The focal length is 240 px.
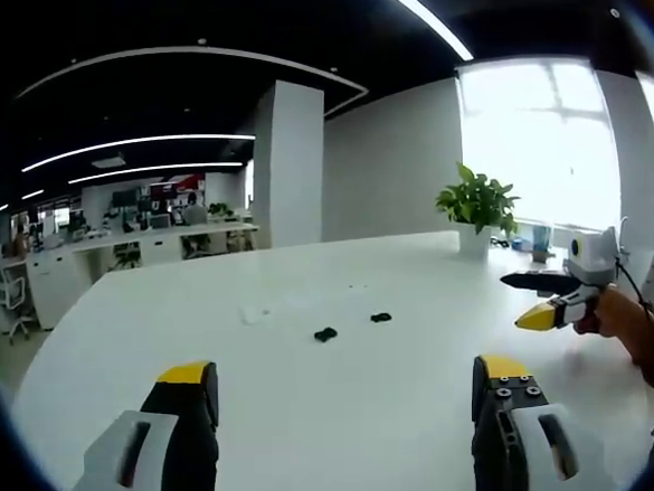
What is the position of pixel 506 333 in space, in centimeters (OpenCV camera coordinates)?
(27.7, 13.5, 26.9)

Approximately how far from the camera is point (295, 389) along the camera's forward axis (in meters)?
0.21

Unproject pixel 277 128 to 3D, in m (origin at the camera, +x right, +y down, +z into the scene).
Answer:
(-0.542, -1.266, 2.304)

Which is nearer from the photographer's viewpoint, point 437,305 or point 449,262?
point 437,305

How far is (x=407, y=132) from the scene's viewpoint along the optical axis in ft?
7.89

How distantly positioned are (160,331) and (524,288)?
0.59 m

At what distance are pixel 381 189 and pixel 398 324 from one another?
267.0 cm

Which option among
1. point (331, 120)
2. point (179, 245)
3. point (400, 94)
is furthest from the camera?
point (331, 120)

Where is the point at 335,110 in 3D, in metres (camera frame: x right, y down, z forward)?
(0.111, -2.031, 3.147)

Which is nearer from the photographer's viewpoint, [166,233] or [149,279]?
[149,279]

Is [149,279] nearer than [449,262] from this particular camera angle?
Yes

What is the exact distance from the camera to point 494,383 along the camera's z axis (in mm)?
66

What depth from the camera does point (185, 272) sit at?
2.057 feet

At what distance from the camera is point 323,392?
208mm

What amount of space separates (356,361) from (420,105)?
2.80 meters

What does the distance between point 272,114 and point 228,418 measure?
2680 mm

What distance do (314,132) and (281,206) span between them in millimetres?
953

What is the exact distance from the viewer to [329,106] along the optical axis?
3089 mm

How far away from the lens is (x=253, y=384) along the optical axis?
8.46 inches

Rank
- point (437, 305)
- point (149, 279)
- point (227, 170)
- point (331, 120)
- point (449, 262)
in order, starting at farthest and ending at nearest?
point (227, 170)
point (331, 120)
point (449, 262)
point (149, 279)
point (437, 305)

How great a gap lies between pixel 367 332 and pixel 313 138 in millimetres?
2617

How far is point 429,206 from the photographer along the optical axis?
233.8 cm

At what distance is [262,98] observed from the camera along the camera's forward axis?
8.022ft
